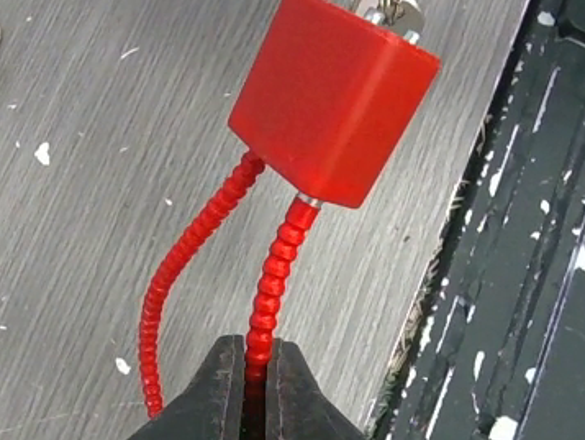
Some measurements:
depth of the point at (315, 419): 93 millimetres
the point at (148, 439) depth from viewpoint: 83 millimetres
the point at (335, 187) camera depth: 115 millimetres
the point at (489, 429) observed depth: 307 millimetres
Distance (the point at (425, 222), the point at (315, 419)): 240 millimetres
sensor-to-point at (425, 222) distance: 323 millimetres
